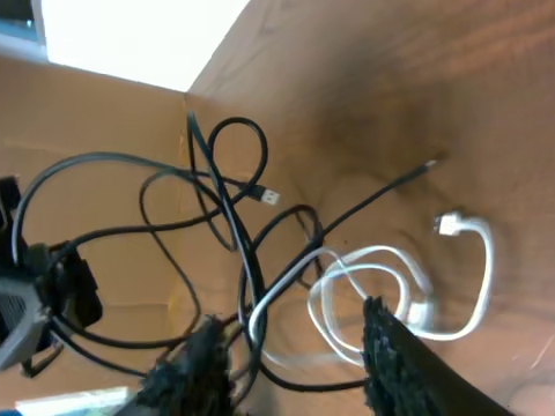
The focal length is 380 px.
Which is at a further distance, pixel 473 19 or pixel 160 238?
pixel 160 238

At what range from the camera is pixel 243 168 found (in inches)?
25.60

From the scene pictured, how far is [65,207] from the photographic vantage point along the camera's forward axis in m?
0.930

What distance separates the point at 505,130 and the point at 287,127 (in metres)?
0.314

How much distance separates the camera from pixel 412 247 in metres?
0.307

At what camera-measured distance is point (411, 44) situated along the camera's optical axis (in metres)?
0.325

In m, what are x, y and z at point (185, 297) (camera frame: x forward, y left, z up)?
(0.929, 0.226, -0.221)

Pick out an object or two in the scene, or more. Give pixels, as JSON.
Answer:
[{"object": "white cable", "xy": [488, 272]}]

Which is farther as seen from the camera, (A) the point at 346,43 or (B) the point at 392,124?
(A) the point at 346,43

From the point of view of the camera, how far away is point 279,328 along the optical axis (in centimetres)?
49.7

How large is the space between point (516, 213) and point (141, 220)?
93.5 centimetres

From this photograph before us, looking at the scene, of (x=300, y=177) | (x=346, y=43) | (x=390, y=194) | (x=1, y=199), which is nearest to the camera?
(x=1, y=199)

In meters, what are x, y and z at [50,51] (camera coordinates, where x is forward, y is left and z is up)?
(0.908, 0.551, 0.380)

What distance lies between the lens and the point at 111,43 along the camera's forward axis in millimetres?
864

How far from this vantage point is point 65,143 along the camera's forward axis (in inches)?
37.03

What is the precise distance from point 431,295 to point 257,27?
0.548m

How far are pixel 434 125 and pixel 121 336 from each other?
941mm

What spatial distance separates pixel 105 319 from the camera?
95.4 centimetres
